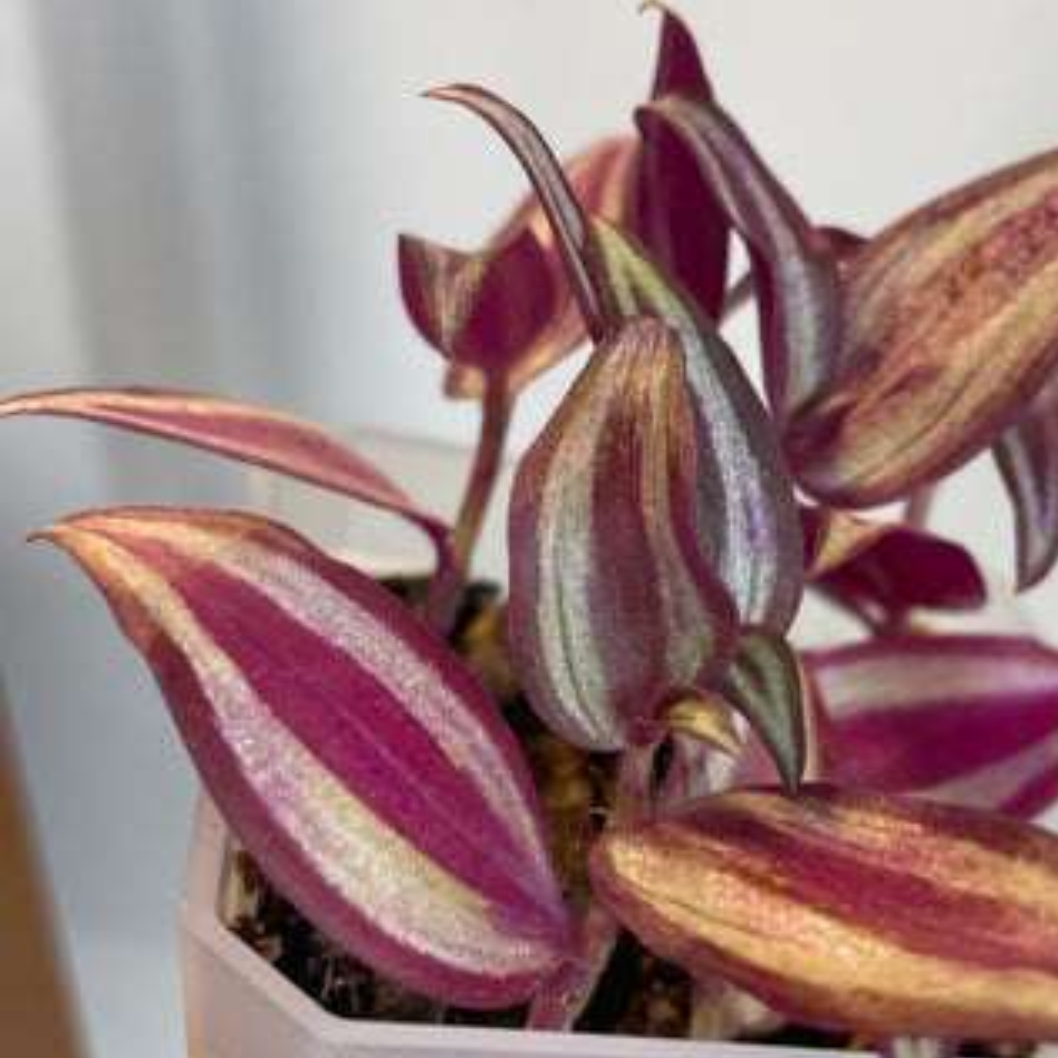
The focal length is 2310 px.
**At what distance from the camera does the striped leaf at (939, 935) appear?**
approximately 13.6 cm

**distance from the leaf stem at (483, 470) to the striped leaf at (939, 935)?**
approximately 7.4 cm

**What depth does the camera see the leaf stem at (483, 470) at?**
approximately 19.5 cm

